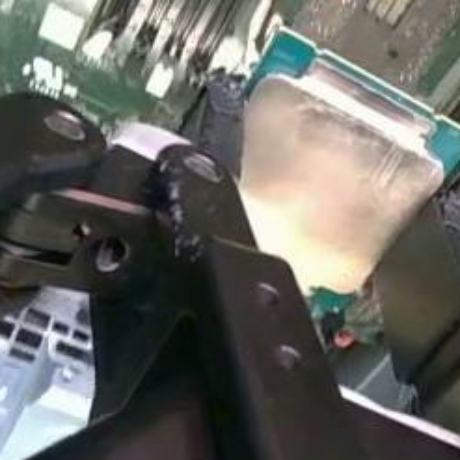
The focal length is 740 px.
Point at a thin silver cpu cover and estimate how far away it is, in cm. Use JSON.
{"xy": [338, 166], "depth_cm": 14.3}
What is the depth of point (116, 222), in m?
0.102
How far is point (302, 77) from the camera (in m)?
0.138
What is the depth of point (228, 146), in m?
0.128
